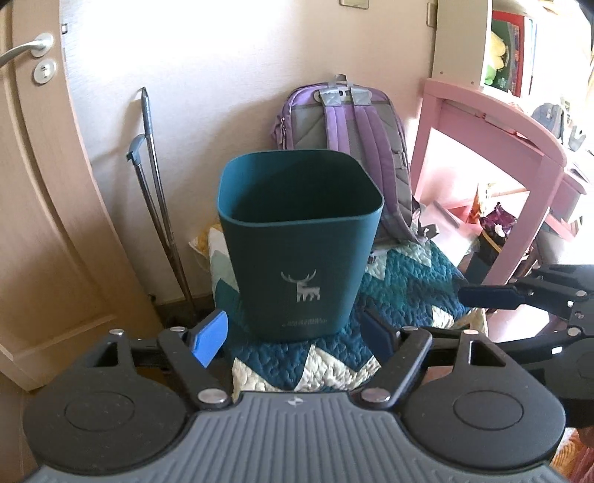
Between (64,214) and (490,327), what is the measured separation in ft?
4.948

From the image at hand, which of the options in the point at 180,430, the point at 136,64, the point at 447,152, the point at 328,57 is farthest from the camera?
the point at 447,152

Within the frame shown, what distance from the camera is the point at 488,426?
39mm

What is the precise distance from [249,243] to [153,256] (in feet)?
2.036

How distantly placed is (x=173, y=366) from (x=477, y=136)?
80.9 centimetres

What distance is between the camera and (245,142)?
0.684m

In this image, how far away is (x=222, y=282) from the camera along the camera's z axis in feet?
2.048

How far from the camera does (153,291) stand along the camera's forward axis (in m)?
0.901

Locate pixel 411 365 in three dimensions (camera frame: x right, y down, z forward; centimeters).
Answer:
(3.4, 3.4, 7.1)

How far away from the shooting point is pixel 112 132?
1.764ft

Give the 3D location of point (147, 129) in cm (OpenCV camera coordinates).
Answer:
(-34.3, -27.6, 54.7)

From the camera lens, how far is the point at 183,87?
540 mm

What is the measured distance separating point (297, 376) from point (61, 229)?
64.6 cm

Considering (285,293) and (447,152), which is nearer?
(285,293)

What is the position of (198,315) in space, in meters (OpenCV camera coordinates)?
(-0.321, 0.231, 0.885)

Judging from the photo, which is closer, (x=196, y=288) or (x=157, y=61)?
(x=157, y=61)

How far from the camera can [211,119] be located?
2.023 feet

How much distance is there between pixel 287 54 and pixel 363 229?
511 millimetres

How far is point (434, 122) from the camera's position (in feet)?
2.316

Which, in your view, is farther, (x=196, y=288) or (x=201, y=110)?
(x=196, y=288)

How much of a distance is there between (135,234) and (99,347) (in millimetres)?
786

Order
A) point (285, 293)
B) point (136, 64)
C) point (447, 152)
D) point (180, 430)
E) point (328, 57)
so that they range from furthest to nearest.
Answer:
1. point (447, 152)
2. point (328, 57)
3. point (136, 64)
4. point (285, 293)
5. point (180, 430)

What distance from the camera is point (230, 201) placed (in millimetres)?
457
